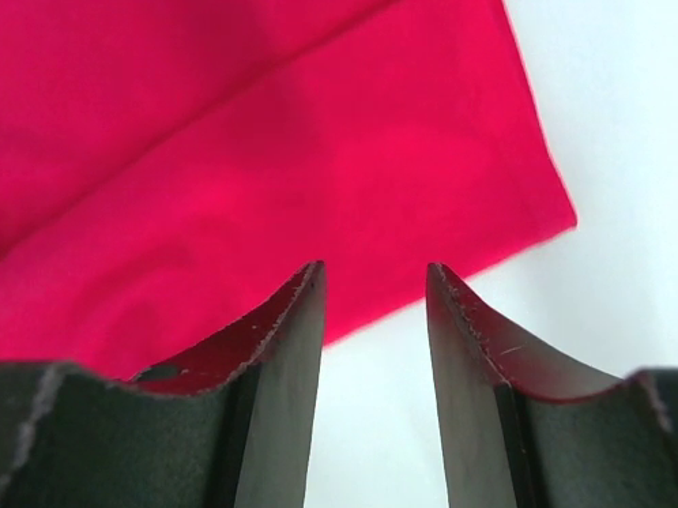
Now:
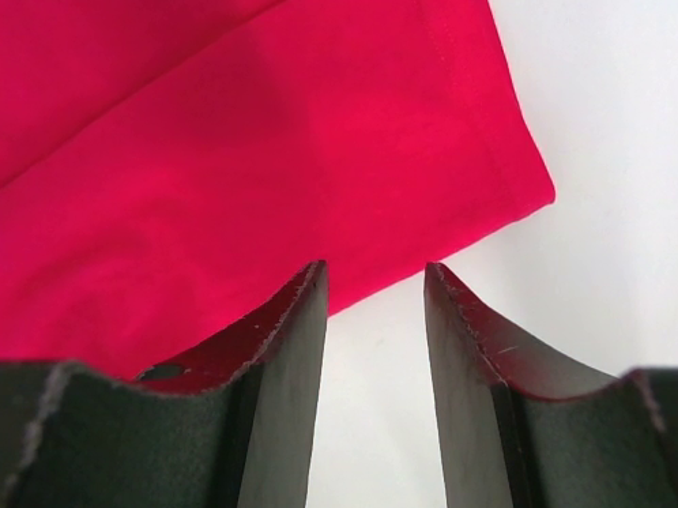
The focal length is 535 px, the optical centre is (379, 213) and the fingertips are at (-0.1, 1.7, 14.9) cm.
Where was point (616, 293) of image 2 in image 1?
[639, 310]
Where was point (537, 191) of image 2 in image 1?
[560, 216]
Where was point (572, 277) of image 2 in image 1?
[596, 296]
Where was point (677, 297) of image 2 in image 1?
out of view
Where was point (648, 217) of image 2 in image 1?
[672, 240]
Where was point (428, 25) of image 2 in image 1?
[458, 63]
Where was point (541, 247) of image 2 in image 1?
[565, 268]
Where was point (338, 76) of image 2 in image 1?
[371, 111]
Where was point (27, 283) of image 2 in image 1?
[87, 292]
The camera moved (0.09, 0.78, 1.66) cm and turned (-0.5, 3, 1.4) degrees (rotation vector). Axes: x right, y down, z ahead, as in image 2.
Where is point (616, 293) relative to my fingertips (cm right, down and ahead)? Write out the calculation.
Match in image 1: (639, 310)
Lens distortion: small, but there's too little parallax to triangulate reliably
Estimated depth: about 27.7 cm
Right of the camera = (x - centre x) * depth / focal length = (616 - 379) * 27.7 / 535 = 12.3 cm
Down from the camera = (y - centre y) * depth / focal length = (293 - 213) * 27.7 / 535 = 4.1 cm
From the fingertips = (right, down, depth) - fingertips = (12.3, 4.1, 27.7) - (-0.1, 1.7, 14.9) = (12.4, 2.4, 12.8) cm
If I closed now, would that point be between the fingertips? no
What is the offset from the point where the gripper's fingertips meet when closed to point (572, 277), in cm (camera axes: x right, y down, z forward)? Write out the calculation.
Match in image 1: (596, 296)
Lens distortion: small
Corrected for the turn = (596, 296) rotated by (0.5, -3, -1.4) degrees = (566, 285)
Disparity in y = 285 - 277 = 8 px, too small to triangulate
Estimated depth: about 26.8 cm
Right of the camera = (x - centre x) * depth / focal length = (572 - 379) * 26.8 / 535 = 9.7 cm
Down from the camera = (y - centre y) * depth / focal length = (277 - 213) * 26.8 / 535 = 3.2 cm
From the fingertips = (right, down, depth) - fingertips = (9.7, 3.2, 26.8) - (-0.1, 1.7, 14.9) = (9.8, 1.5, 11.9) cm
If I closed now, would that point be between the fingertips? no
